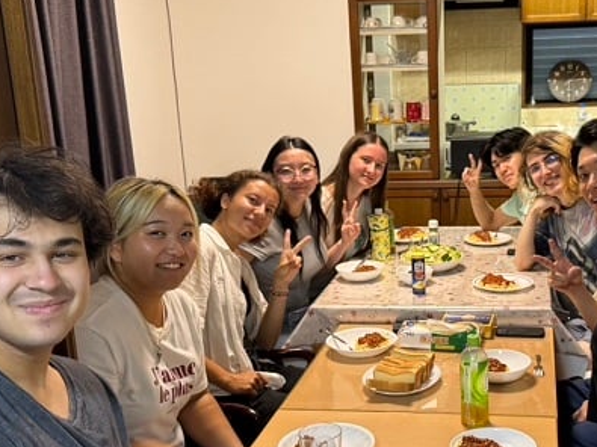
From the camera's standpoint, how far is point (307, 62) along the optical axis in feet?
15.2

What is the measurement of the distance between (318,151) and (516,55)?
1.49m

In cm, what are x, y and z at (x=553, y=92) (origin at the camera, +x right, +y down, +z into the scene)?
(163, -84, 500)

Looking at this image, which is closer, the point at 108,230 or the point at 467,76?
the point at 108,230

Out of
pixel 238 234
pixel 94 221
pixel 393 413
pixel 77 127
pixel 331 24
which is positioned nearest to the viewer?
pixel 94 221

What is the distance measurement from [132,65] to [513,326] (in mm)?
2759

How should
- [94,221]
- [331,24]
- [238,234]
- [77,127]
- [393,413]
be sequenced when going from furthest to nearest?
1. [331,24]
2. [77,127]
3. [238,234]
4. [393,413]
5. [94,221]

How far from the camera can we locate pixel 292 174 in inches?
123

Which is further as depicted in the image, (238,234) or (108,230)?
(238,234)

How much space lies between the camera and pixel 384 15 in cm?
452

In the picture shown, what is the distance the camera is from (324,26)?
4549 millimetres

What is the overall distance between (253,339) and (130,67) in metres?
2.03

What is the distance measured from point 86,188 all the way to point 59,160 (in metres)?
0.06

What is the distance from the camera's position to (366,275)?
110 inches

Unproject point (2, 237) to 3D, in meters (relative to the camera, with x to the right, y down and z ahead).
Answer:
(-0.39, 0.02, 1.14)

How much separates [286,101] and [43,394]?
3.65 metres

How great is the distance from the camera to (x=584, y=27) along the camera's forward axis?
4847 mm

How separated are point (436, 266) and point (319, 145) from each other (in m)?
1.97

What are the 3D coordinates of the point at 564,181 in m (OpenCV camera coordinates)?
(0.98, -0.16, 2.88)

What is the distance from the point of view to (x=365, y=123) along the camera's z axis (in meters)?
4.59

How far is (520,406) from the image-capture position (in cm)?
177

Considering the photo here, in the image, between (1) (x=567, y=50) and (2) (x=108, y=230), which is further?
(1) (x=567, y=50)

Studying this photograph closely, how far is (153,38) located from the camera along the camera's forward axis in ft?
15.0
